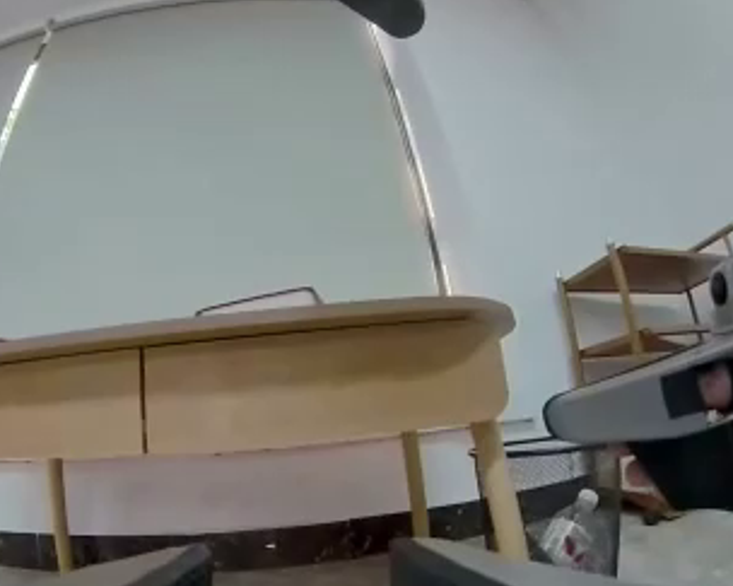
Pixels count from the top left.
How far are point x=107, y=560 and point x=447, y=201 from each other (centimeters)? Straight line: 153cm.
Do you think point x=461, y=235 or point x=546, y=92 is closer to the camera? That's point x=461, y=235.
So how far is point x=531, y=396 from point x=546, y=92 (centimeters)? About 141cm apart.
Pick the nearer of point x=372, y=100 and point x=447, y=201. The closer one is point x=447, y=201.
